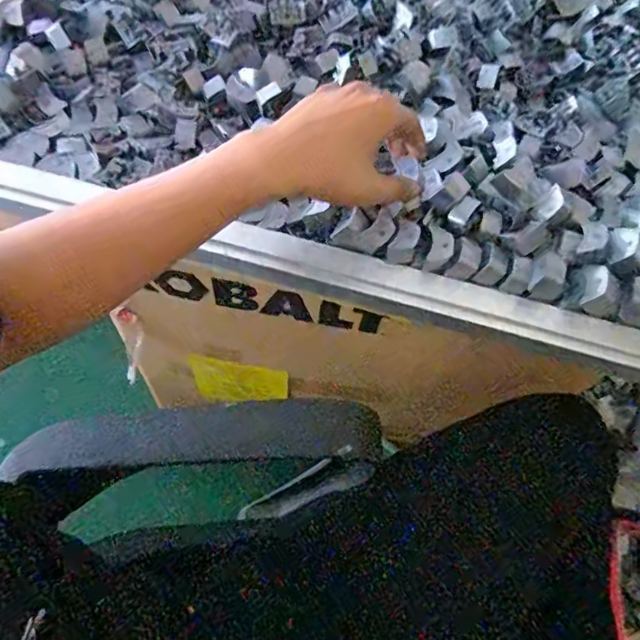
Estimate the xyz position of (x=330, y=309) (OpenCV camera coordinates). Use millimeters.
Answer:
(10, -10, 542)

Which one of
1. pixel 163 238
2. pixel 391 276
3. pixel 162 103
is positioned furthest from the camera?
pixel 162 103

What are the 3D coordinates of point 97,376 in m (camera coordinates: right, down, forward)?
(-0.264, 0.067, 0.648)

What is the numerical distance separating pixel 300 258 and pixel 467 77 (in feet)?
0.931

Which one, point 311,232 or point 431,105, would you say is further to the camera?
point 431,105

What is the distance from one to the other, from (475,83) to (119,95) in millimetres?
366

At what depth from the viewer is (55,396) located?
2.074 feet

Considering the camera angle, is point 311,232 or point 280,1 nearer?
point 311,232

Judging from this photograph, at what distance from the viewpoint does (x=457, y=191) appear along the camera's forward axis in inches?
19.10

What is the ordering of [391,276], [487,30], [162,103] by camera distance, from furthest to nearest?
[487,30], [162,103], [391,276]

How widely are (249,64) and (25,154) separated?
231 mm

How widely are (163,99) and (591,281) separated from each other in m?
0.425

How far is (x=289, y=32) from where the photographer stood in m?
0.596

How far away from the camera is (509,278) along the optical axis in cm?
46.9

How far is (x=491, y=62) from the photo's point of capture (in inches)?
23.30

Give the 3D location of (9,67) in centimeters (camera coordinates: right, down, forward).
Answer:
(-29.8, -24.2, 53.4)

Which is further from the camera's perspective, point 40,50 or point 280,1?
point 280,1

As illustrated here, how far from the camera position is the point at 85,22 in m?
0.574

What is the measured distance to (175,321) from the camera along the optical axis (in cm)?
65.5

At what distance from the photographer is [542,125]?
55.7cm

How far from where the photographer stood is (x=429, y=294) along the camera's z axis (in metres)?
0.470

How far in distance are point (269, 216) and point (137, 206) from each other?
141 mm

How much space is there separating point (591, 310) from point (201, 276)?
0.348 metres
